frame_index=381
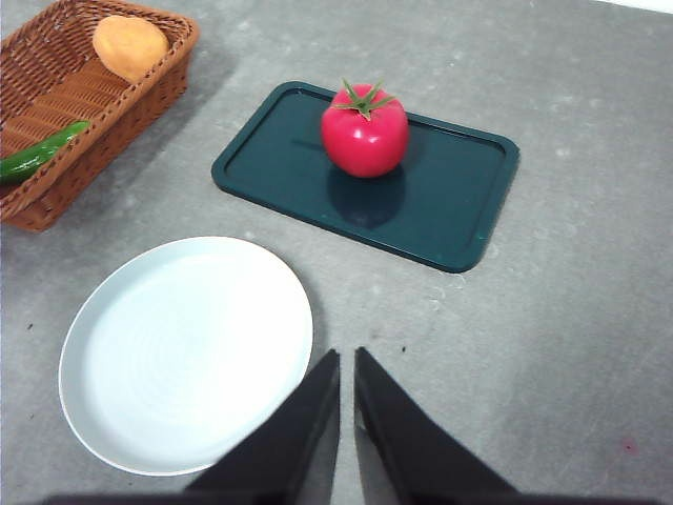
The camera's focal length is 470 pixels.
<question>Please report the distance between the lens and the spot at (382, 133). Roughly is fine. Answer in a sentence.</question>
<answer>The spot at (382, 133) sits 16in from the camera.</answer>
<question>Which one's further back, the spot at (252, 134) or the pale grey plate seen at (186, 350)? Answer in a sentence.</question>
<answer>Of the spot at (252, 134) and the pale grey plate seen at (186, 350), the more remote from the camera is the spot at (252, 134).</answer>
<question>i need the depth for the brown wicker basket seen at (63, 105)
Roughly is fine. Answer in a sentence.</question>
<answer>Along the camera's viewing axis, the brown wicker basket seen at (63, 105) is 21in out.</answer>
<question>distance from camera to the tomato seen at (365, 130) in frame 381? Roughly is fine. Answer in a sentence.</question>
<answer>Relative to the camera, the tomato seen at (365, 130) in frame 381 sits at a depth of 16in.</answer>
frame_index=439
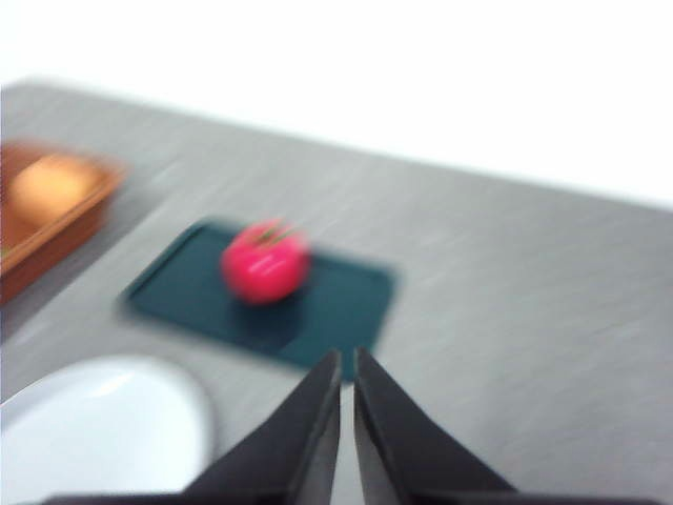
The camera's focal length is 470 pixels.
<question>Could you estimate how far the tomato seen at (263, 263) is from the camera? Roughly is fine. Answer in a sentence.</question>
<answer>The range from the camera to the tomato seen at (263, 263) is 18in.</answer>
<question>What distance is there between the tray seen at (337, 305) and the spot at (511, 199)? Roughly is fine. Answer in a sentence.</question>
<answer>Measured in 3D, the distance from the tray seen at (337, 305) to the spot at (511, 199) is 13in.</answer>
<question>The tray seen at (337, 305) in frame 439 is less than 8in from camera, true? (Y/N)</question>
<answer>N.</answer>
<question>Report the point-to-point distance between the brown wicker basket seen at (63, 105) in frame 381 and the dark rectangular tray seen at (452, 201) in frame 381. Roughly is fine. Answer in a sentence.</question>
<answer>distance from the brown wicker basket seen at (63, 105) in frame 381 to the dark rectangular tray seen at (452, 201) in frame 381 is roughly 17in</answer>
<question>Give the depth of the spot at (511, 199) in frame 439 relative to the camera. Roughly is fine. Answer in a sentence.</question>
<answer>From the lens, the spot at (511, 199) in frame 439 is about 26in away.</answer>
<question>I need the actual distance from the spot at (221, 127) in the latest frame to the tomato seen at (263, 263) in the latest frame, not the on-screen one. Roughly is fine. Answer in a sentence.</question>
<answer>The spot at (221, 127) in the latest frame and the tomato seen at (263, 263) in the latest frame are 16in apart.</answer>
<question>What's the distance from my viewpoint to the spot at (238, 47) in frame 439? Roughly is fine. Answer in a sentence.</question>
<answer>The camera sees the spot at (238, 47) in frame 439 at a depth of 30in.</answer>
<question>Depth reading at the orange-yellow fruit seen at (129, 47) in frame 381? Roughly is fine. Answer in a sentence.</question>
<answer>In camera coordinates, the orange-yellow fruit seen at (129, 47) in frame 381 has a depth of 19in.</answer>
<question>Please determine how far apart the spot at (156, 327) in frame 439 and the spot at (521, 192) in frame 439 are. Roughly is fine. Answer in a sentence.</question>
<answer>Between the spot at (156, 327) in frame 439 and the spot at (521, 192) in frame 439, the distance is 20in.</answer>
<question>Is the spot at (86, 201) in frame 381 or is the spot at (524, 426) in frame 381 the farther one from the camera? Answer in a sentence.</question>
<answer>Looking at the spot at (86, 201) in frame 381 and the spot at (524, 426) in frame 381, the one further back is the spot at (86, 201) in frame 381.</answer>
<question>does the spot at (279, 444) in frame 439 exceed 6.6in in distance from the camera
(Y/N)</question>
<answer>N.</answer>
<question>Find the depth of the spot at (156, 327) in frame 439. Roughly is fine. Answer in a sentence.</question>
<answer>The picture puts the spot at (156, 327) in frame 439 at a depth of 18in.</answer>
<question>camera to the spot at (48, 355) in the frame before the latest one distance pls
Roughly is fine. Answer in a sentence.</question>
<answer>Seen from the camera, the spot at (48, 355) in the frame before the latest one lies at a depth of 15in.</answer>
